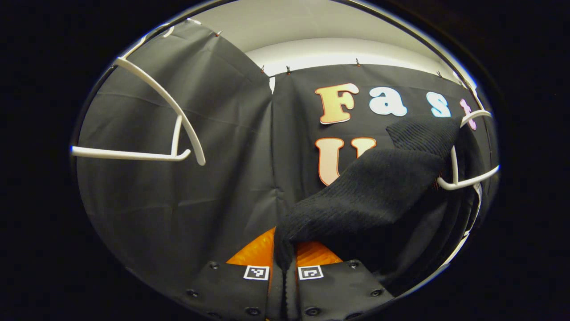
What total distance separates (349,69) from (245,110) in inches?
32.41

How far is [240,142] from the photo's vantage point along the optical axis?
0.703 m

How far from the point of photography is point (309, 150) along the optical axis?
842 mm

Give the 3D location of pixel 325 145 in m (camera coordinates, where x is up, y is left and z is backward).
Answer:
(0.112, -0.236, -0.775)

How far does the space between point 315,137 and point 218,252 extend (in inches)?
35.03

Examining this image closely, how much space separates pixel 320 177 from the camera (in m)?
0.768

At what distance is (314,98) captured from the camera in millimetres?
856

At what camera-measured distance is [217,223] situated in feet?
1.760

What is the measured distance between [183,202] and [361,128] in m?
0.900

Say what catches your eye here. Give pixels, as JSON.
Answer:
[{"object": "black garment", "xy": [374, 196]}]

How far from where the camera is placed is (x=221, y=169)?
58.2 centimetres

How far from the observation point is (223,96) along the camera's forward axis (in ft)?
1.965

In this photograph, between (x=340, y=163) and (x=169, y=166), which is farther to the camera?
(x=340, y=163)

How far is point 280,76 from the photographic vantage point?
3.445 feet

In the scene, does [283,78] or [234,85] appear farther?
[283,78]

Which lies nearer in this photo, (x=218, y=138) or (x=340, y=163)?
(x=218, y=138)

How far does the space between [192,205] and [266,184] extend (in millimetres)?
460

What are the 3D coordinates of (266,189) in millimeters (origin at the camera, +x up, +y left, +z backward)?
(-175, 100, -819)
